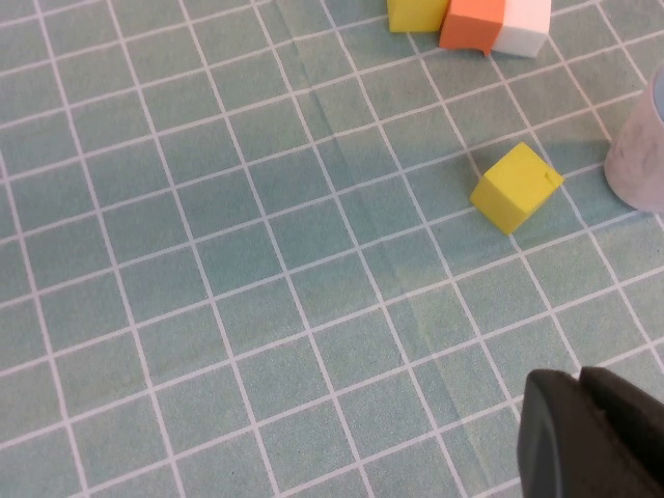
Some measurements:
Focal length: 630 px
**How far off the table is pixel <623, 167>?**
Approximately 2.9 centimetres

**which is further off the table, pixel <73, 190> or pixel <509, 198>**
Pixel <509, 198>

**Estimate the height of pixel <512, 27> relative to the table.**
Approximately 3.0 centimetres

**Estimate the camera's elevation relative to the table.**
Approximately 36.9 centimetres

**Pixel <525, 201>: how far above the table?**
Approximately 3.6 centimetres

